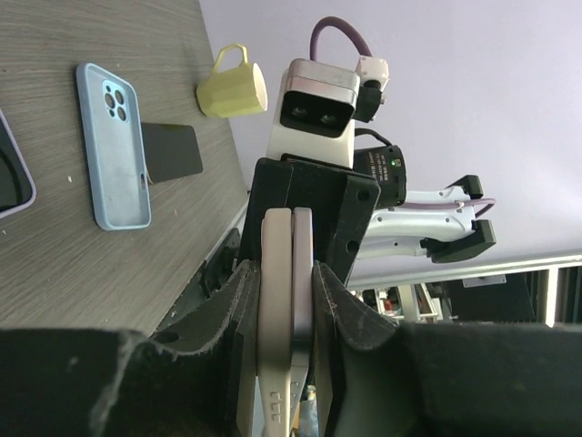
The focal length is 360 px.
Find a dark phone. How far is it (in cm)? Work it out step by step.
Position in the image: (170, 145)
Edges: (167, 125), (176, 177)
Size in the image = sqrt((176 - 167)^2 + (177 - 125)^2) = 53 px
Real size ≈ 7.4 cm
Distance = focal length * real size / size in the image = 360 * 7.4 / 53 = 50.3 cm
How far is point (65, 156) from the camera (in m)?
0.316
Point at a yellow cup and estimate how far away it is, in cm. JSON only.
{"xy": [235, 91], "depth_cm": 60.1}
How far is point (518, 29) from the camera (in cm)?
69.4
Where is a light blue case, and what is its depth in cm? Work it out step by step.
Position in the image: (114, 145)
Edges: (104, 70), (125, 228)
Size in the image = sqrt((125 - 104)^2 + (228 - 70)^2) = 159 px
Real size ≈ 16.6 cm
Distance = focal length * real size / size in the image = 360 * 16.6 / 159 = 37.6 cm
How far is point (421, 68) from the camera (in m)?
0.739
